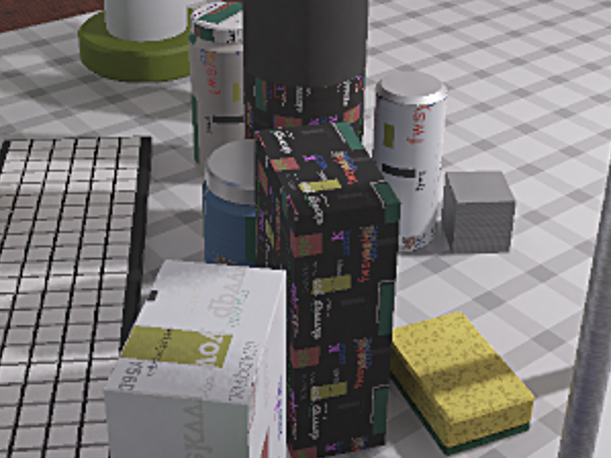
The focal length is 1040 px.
[request] How far back from the lens is the bottle at pixel <305, 1>?
[reply] 66.9 cm
[request] What's the distance to the surface at <33, 360> from the camera position?
[reply] 67.7 cm
[request] Does the gap between the lens and the sponge at pixel <458, 383> exceed 35 cm? (Y/N)
[reply] Y
[request] What is the Euclidean distance between the surface at <452, 250> and the surface at <411, 377>?
[reply] 17.8 cm
[request] Under 20 cm from the camera, the box at pixel <330, 281>? (Y/N)
[reply] N
[request] Estimate how far from the lens the can at pixel <411, 150> is.
[reply] 75.9 cm
[request] What's the camera depth reading for the surface at <411, 377>?
[reply] 65.4 cm
